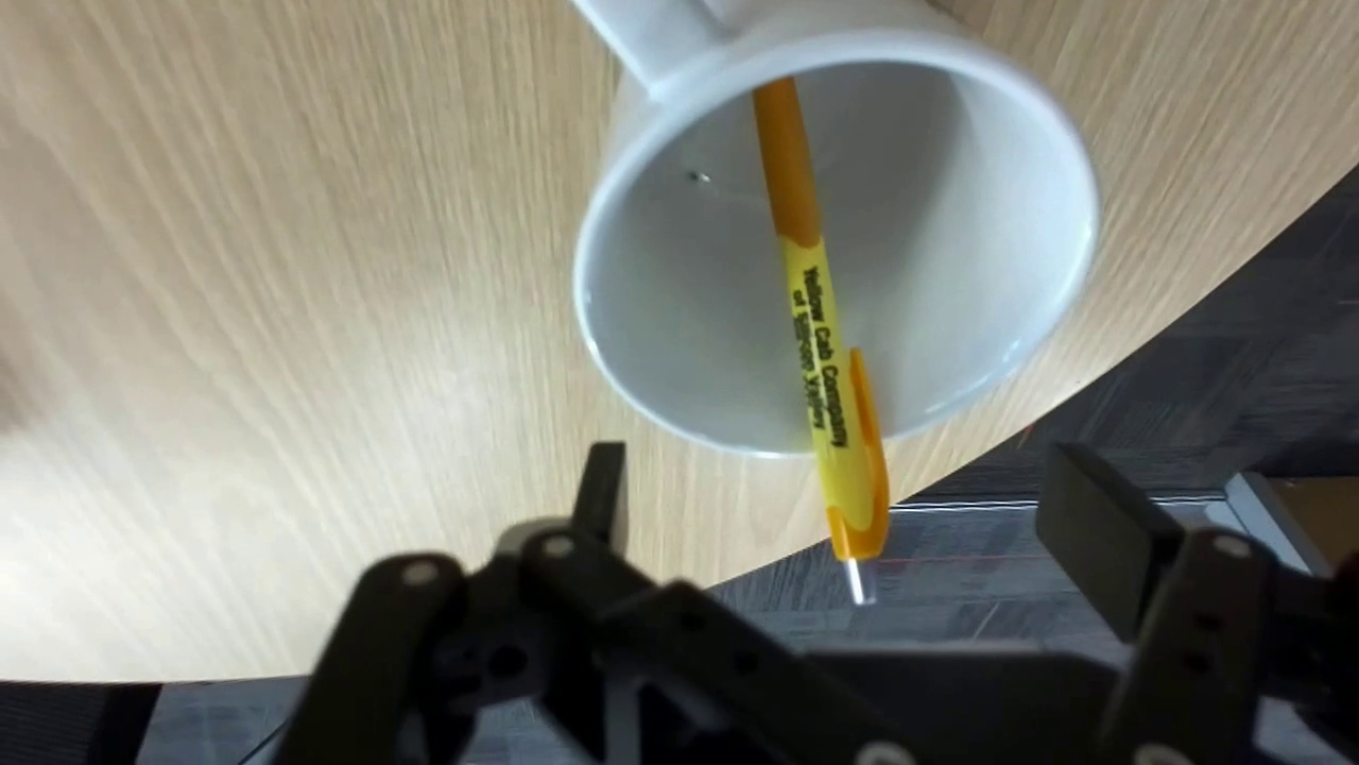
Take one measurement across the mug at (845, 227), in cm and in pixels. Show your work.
Actual size ≈ 8.9 cm
Edge pixels: (581, 227), (1098, 227)
Size in pixels = 1098 − 581 = 517 px
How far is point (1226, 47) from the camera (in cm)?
20.9
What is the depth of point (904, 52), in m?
0.114
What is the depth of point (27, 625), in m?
0.369
